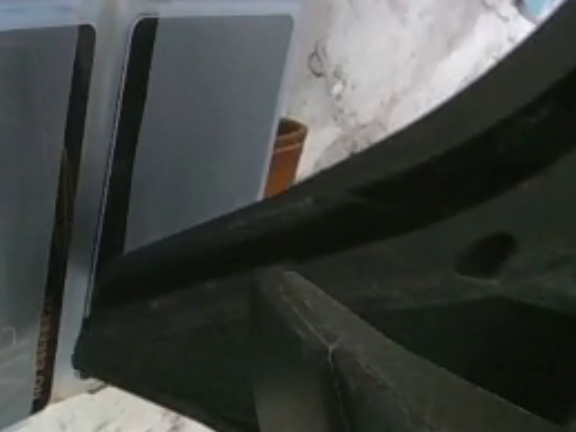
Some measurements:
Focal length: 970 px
[request] Need depth of the spot at pixel [250, 194] from the camera. Answer in cm.
[reply] Its depth is about 24.9 centimeters.
[request] Need depth of the spot at pixel [537, 328] from the camera. Answer in cm.
[reply] Its depth is about 16.3 centimeters.
[request] Need depth of the spot at pixel [457, 74] from the camera. Answer in cm.
[reply] Its depth is about 38.3 centimeters.
[request] Need depth of the spot at pixel [350, 18] from the camera. Answer in cm.
[reply] Its depth is about 29.2 centimeters.
[request] Need depth of the spot at pixel [118, 330] from the camera. Answer in cm.
[reply] Its depth is about 17.9 centimeters.
[request] Need depth of the spot at pixel [379, 36] from the camera. Answer in cm.
[reply] Its depth is about 31.4 centimeters.
